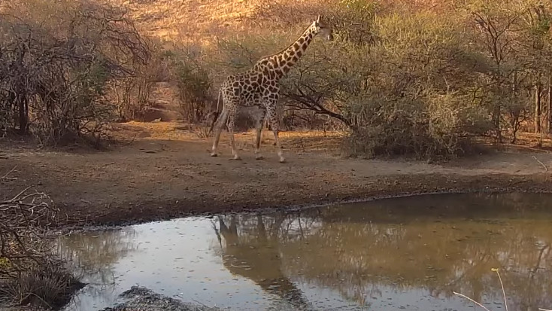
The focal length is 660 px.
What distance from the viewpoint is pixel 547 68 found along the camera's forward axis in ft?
51.6

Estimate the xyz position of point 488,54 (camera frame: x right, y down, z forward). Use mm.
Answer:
(5351, -2544, 16442)

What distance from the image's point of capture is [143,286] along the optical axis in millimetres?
7898

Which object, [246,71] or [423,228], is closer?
[423,228]

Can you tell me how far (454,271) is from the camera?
27.4 feet

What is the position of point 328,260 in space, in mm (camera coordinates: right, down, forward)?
(717, 1443, 9002)

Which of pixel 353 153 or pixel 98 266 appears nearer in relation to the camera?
pixel 98 266

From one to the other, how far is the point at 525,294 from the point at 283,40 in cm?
1082

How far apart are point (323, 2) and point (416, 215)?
11.9 m

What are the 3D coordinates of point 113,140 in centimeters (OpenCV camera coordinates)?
(-370, -33, 1555)

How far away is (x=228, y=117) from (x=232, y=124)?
0.40m

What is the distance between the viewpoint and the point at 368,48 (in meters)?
15.4

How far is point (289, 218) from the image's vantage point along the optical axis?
10898 millimetres

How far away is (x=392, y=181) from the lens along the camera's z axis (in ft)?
41.6

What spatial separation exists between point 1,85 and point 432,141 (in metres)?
8.97

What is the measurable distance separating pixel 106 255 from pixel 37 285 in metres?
1.77

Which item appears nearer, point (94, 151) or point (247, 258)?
point (247, 258)

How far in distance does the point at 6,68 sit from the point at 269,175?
5844mm

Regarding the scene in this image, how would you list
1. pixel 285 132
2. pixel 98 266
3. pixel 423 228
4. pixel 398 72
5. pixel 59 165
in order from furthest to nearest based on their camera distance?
pixel 285 132, pixel 398 72, pixel 59 165, pixel 423 228, pixel 98 266

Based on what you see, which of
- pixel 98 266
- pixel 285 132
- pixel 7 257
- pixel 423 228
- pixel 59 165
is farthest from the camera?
pixel 285 132

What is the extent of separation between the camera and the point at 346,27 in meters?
17.5

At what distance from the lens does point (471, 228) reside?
10.2m

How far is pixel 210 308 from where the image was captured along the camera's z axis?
23.7 ft
